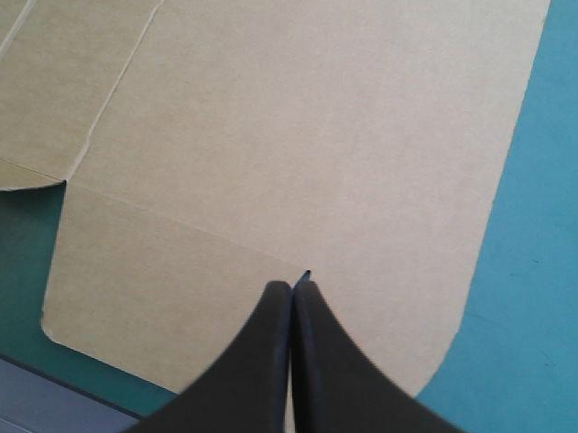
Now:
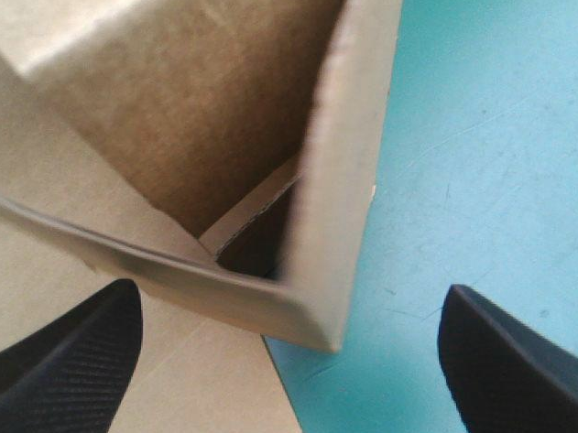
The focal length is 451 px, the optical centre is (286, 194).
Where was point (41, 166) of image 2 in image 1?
[54, 12]
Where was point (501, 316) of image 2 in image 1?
on the gripper
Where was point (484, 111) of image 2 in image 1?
out of view
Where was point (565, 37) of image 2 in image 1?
out of view
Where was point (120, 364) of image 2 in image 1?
on the gripper
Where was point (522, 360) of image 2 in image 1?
on the gripper
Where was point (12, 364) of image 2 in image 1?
on the gripper
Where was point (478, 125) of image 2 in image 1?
out of view
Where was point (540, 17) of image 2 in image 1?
out of view
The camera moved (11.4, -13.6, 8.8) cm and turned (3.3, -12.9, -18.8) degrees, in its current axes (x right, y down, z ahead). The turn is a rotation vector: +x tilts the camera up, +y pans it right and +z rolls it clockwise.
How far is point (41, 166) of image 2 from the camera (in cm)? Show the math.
Same point in image 1: (54, 12)
Lens distortion: small
Corrected for the turn = (54, 12) rotated by (-3.3, 12.9, 18.8) degrees = (231, 9)
Shift in x = 231 − 41 = 190 px
Pixels from centre = 231 − 286 = -55 px
Depth = (focal length × move right − pixels from centre × move ahead) ÷ shift = (451 × 11.4 − (-55) × 8.8) ÷ 190 = (5141.4 − (-484)) ÷ 190 = 5625.4 ÷ 190 = 29.6 cm
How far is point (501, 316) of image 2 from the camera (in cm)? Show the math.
Same point in image 1: it moves with the camera, so can't triangulate
Depth ≈ 10.0 cm
